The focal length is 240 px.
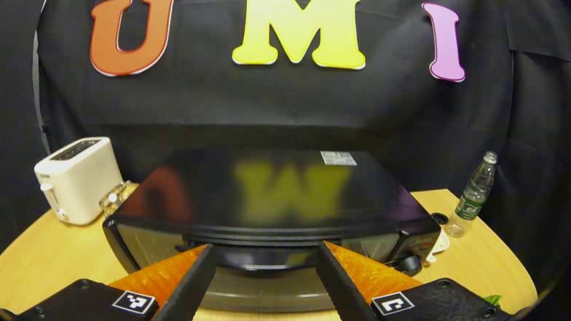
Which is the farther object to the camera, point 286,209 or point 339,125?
point 339,125

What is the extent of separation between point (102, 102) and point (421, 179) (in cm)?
97.8

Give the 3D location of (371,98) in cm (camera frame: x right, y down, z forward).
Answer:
(22.1, -17.5, 54.2)

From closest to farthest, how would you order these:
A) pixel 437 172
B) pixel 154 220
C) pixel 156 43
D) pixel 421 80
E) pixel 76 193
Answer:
pixel 154 220 < pixel 76 193 < pixel 156 43 < pixel 421 80 < pixel 437 172

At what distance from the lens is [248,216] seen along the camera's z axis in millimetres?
181

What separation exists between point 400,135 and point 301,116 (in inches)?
11.52

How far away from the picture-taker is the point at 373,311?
6.5cm

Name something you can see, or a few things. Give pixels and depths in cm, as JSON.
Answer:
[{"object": "oven", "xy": [274, 203], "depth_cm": 20.3}]

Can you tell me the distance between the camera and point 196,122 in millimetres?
516

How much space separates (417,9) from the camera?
0.451 m

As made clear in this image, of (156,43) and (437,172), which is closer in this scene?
(156,43)

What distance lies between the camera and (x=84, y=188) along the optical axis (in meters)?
0.325

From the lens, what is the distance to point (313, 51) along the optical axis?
0.487 meters

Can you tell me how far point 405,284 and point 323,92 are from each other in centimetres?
50.8

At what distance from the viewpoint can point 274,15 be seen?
444 millimetres

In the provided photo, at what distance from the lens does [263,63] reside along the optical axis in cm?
48.5

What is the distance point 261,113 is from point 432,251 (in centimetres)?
49.1

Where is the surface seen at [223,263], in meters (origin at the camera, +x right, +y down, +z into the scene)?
(-0.041, 0.080, 0.141)
